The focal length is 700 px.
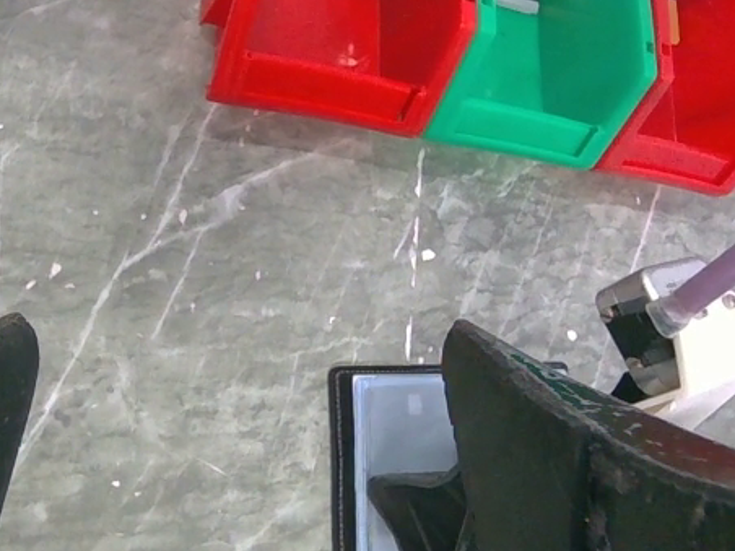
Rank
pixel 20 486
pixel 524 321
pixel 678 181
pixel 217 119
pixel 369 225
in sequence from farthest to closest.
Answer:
1. pixel 678 181
2. pixel 524 321
3. pixel 369 225
4. pixel 217 119
5. pixel 20 486

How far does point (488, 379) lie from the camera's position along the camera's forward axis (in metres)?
0.124

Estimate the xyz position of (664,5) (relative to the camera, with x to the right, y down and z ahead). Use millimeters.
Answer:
(167, -154, 419)

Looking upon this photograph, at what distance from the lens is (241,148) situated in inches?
14.33

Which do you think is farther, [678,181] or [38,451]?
[678,181]

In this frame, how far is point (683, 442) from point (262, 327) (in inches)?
11.07

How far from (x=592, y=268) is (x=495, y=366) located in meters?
0.376

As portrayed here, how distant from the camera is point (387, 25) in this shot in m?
0.407

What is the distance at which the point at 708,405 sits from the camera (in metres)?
0.258

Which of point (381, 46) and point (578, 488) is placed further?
point (381, 46)

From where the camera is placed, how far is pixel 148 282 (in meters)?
0.331

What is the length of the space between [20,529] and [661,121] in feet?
1.569

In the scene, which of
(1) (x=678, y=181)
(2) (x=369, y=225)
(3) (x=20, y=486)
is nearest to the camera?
(3) (x=20, y=486)

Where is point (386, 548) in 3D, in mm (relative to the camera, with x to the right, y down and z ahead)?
(8, 139, 368)

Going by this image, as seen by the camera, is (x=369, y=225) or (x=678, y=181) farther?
(x=678, y=181)

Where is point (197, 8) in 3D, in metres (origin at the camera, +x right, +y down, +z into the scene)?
(-0.091, -0.143, 0.361)

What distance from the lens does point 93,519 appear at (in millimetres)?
305

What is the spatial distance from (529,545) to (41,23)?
0.323 meters

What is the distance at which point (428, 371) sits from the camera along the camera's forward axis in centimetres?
39.7

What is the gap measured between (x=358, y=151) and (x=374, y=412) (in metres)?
0.144

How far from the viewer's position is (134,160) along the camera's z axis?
334 mm

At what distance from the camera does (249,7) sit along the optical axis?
0.994 feet

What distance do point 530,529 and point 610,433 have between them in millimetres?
23
